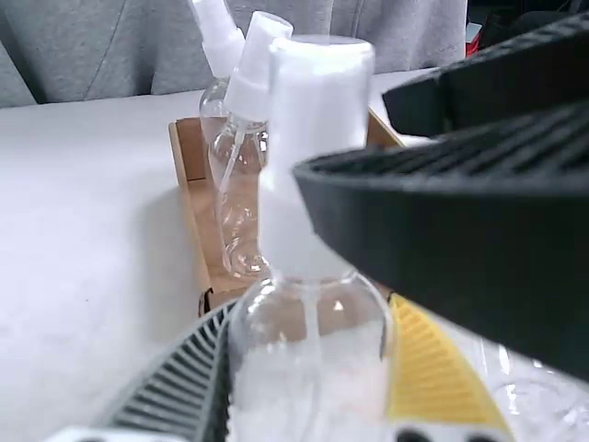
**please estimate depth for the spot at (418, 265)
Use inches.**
Estimated at 1.9 in.

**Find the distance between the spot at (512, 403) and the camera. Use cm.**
Roughly 20.9 cm from the viewpoint.

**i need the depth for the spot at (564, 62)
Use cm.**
It's about 7.4 cm away.

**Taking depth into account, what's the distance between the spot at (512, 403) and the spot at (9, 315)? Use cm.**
Estimated: 26.8 cm.

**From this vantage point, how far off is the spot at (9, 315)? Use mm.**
I'd say 227 mm.

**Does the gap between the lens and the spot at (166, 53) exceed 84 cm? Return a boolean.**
false

